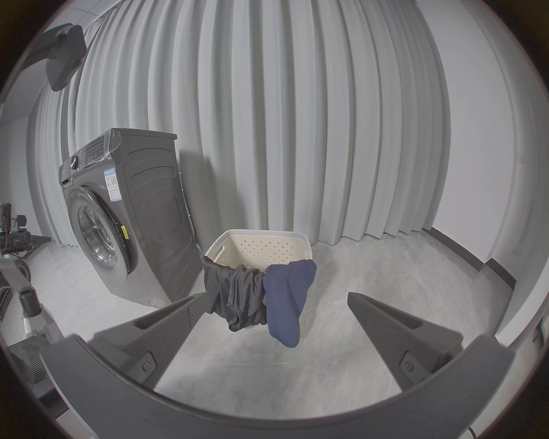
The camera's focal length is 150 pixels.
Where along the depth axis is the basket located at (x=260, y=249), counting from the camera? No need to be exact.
around 0.70 metres
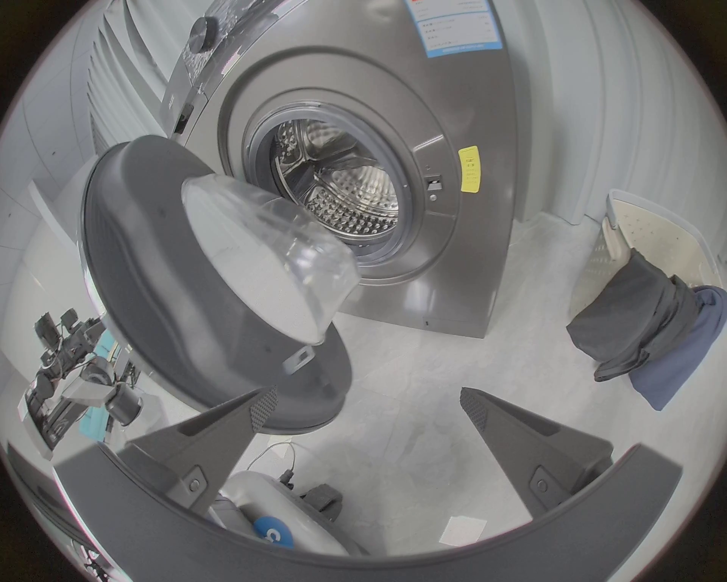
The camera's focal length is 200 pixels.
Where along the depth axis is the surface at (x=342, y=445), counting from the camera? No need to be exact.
around 0.48 metres
